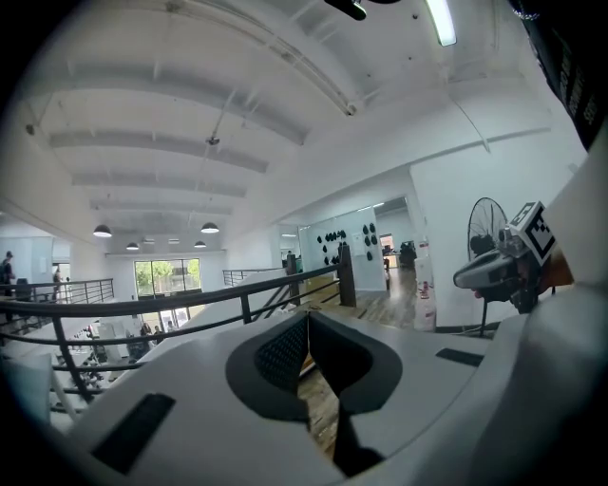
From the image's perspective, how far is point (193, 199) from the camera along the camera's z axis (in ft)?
13.081

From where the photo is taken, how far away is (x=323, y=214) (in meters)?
4.665

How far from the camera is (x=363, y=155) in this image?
187.9 centimetres

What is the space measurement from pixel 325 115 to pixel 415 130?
1.616 metres

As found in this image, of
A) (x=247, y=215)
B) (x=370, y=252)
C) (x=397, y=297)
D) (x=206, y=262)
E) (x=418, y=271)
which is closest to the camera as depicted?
(x=418, y=271)

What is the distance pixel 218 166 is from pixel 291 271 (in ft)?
10.595

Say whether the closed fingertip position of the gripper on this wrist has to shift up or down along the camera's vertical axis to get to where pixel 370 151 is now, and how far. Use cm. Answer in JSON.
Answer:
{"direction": "up", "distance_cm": 137.6}

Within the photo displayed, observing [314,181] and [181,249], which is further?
[181,249]

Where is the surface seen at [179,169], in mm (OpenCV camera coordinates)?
(-3185, -1817, 2691)

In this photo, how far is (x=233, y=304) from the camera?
2.189 metres

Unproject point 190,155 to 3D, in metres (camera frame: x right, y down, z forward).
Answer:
(-2.452, -1.841, 2.296)

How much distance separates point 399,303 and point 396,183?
112.26 inches

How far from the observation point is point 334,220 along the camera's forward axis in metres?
4.526

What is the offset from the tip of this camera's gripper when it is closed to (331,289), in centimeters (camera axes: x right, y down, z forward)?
(72.9, 136.9, 393.6)

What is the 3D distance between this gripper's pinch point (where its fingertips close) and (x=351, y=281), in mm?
2251

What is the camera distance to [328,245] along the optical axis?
15.428 ft

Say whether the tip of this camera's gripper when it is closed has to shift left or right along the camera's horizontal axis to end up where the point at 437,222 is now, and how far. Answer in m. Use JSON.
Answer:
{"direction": "right", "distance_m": 1.909}

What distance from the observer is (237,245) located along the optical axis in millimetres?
5483

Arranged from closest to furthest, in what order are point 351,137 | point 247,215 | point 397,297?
point 351,137
point 397,297
point 247,215

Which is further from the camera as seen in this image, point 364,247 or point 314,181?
point 364,247

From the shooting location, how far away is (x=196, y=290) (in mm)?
5589

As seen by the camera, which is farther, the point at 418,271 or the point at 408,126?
the point at 418,271

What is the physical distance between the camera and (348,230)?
4.214 m

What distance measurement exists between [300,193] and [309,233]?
2.545 m

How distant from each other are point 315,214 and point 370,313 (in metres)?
3.438

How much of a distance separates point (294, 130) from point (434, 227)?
3.077 m

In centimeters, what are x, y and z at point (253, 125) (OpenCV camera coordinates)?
(-91.9, -202.7, 202.9)
